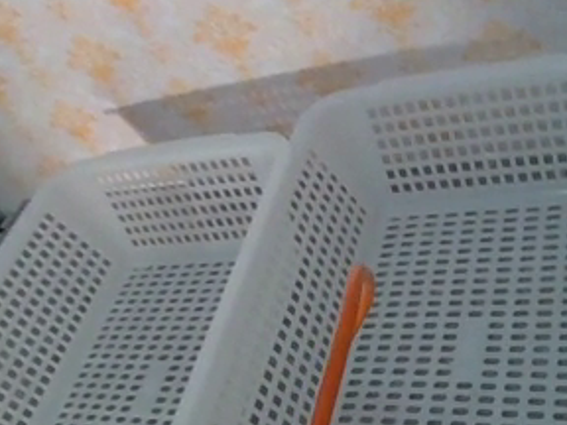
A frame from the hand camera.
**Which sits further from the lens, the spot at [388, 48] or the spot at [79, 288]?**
The spot at [79, 288]

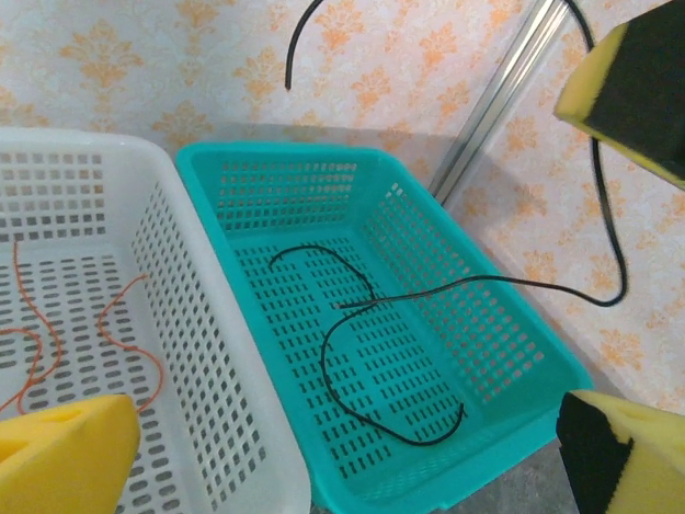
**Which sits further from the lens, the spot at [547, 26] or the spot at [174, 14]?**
The spot at [547, 26]

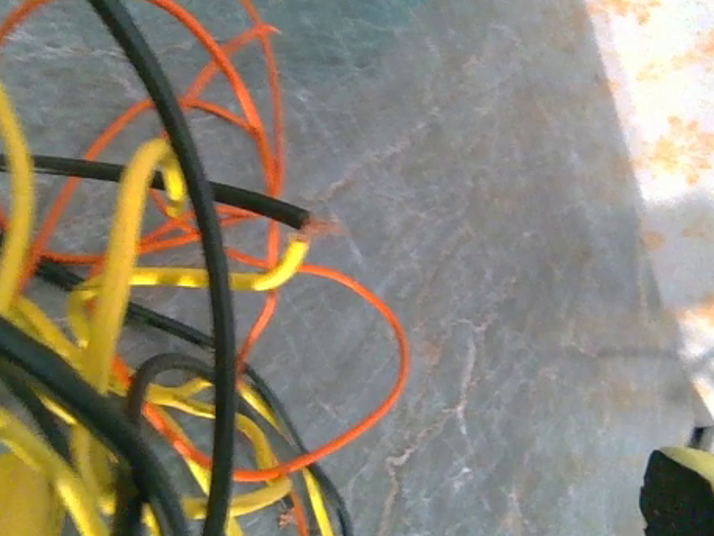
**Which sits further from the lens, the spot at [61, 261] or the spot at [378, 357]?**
The spot at [378, 357]

